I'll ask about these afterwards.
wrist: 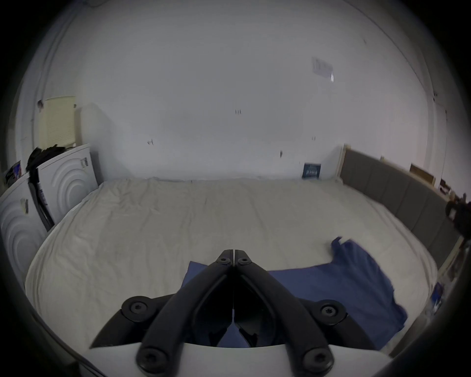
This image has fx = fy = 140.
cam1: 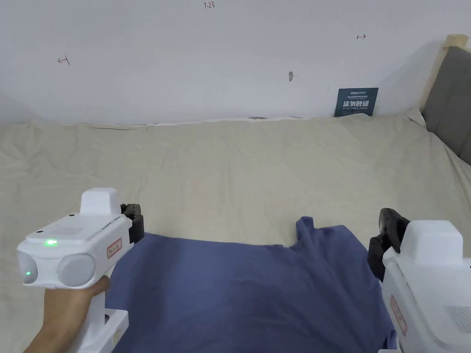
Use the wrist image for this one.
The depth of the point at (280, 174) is 106.7 centimetres.
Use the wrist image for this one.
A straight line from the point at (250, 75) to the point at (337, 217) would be 99.7 centimetres long.
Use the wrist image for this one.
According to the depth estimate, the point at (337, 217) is 54.5 centimetres from the camera.
